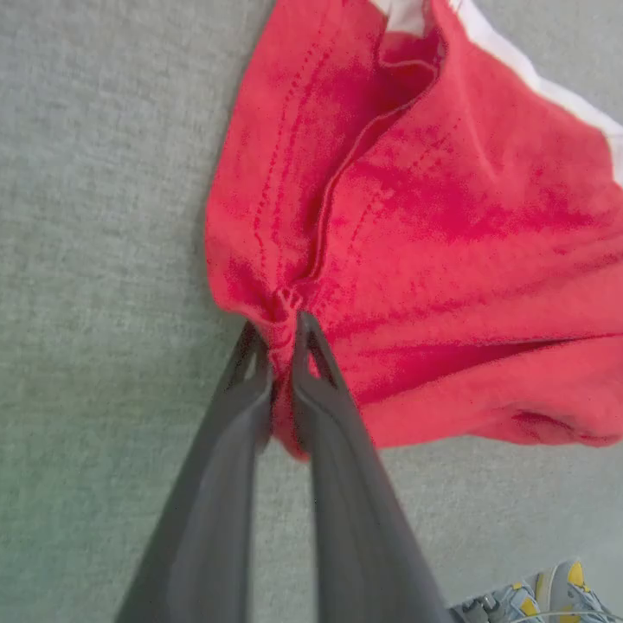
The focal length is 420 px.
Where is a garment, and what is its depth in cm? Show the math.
Pixel: (540, 297)
Edge pixels: (513, 47), (513, 441)
Size in the image = 441 − 47 = 394 px
Actual size ≈ 15.0 cm
Distance from the camera = focal length × actual size / size in the image = 420 × 15.0 / 394 = 16.0 cm
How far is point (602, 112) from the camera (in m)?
0.204
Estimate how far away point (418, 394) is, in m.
0.133
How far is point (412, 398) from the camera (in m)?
0.132
